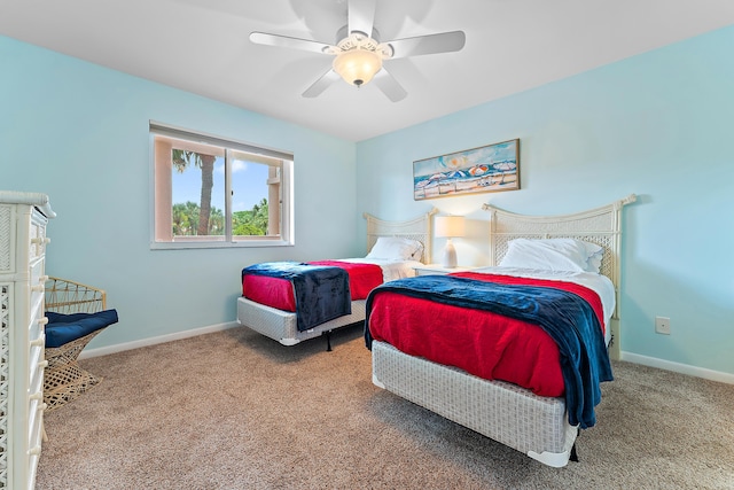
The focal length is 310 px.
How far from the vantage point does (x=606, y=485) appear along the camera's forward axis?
1.25 meters

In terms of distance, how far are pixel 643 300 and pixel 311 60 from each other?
3347mm

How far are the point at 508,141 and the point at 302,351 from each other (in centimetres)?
291

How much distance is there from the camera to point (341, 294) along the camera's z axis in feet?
9.25

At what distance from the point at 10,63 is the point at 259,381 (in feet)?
9.84

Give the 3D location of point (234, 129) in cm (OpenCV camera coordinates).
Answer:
(-149, -131, 345)

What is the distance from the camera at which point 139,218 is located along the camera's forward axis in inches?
112

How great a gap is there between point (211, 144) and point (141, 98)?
2.25ft

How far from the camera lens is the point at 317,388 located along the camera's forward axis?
2.08 m

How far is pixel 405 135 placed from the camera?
4141 mm

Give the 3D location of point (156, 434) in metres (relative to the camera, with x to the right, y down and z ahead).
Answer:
(-1.10, 0.99, 1.60)

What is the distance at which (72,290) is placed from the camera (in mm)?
2484

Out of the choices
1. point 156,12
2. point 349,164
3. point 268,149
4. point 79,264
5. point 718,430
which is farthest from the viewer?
point 349,164

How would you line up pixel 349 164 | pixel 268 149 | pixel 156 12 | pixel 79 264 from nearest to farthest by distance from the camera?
pixel 156 12 < pixel 79 264 < pixel 268 149 < pixel 349 164

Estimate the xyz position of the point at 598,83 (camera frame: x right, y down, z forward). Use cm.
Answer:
(201, -140, 265)

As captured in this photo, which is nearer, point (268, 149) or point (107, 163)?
point (107, 163)

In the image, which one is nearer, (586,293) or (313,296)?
(586,293)

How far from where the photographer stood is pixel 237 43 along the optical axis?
91.0 inches

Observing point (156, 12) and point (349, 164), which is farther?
point (349, 164)

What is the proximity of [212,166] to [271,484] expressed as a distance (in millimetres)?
3214

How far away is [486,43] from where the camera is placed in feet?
7.54

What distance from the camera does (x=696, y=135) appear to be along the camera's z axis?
2.26 meters

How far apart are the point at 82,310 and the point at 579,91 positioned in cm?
469
